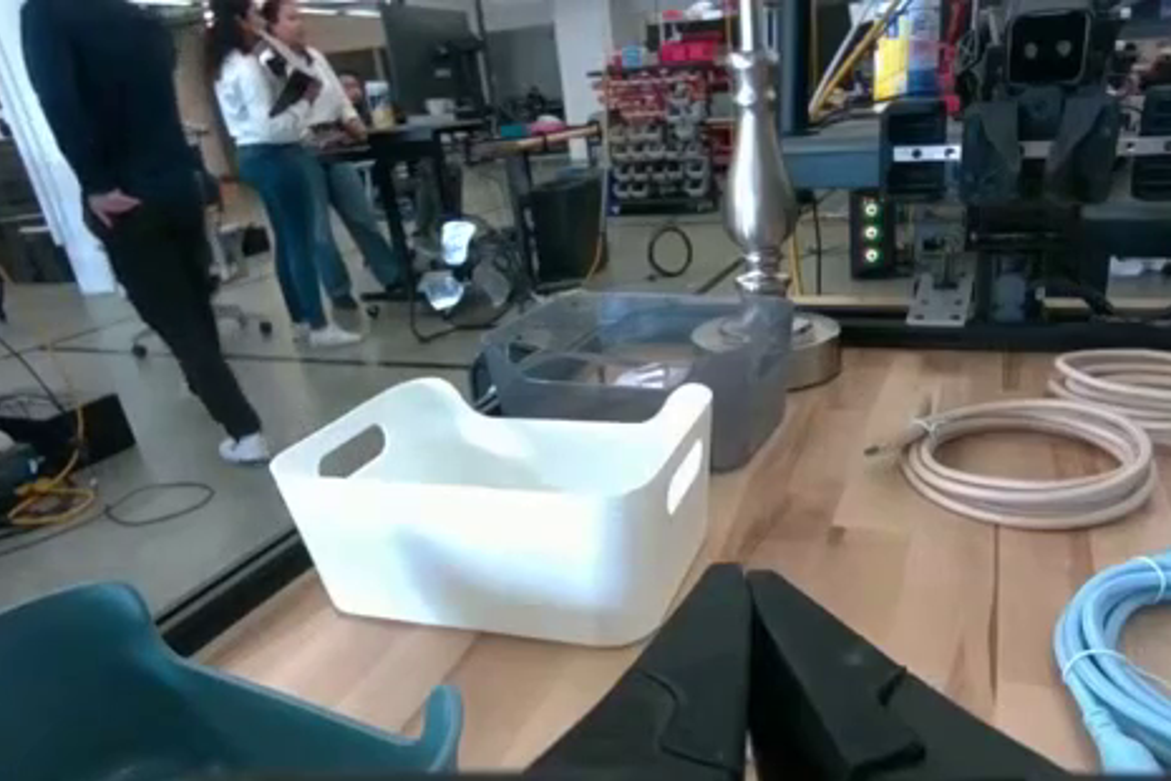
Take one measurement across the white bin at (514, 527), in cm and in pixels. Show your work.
True size ≈ 19.5 cm
Opposite edges: (287, 505), (705, 516)
Apparent size = √((705 − 287)² + (516 − 505)²) = 418 px
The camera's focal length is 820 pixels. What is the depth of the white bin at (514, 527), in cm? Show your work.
Distance from the camera = focal length × true size ÷ apparent size = 820 × 19.5 ÷ 418 = 38.3 cm
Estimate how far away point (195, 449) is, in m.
2.803
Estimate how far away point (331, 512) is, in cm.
37.3
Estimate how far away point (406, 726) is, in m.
0.317
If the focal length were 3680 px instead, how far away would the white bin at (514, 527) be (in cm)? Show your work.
Distance from the camera = focal length × true size ÷ apparent size = 3680 × 19.5 ÷ 418 = 171.7 cm
